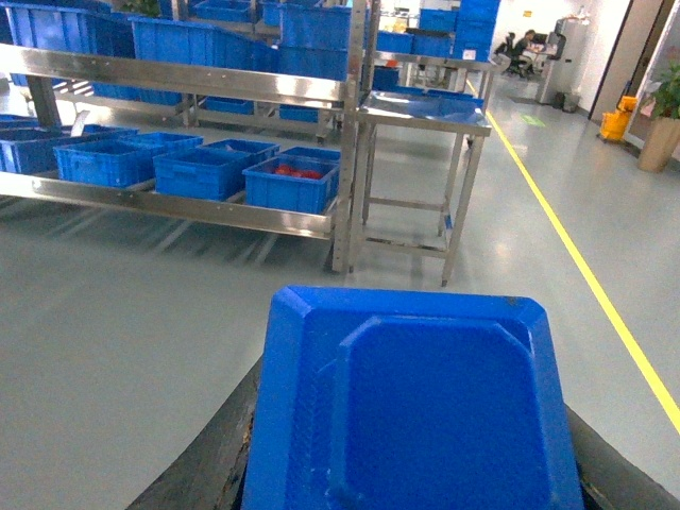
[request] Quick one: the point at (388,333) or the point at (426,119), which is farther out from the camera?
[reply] The point at (426,119) is more distant.
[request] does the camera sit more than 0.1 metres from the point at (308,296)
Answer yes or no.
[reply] no
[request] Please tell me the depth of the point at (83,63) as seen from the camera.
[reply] Roughly 1.65 metres from the viewpoint.
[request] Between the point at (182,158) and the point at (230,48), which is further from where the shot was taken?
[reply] That would be the point at (182,158).
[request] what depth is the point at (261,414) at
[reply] I'd estimate 0.07 metres.
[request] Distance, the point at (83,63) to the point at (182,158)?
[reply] About 0.58 metres.
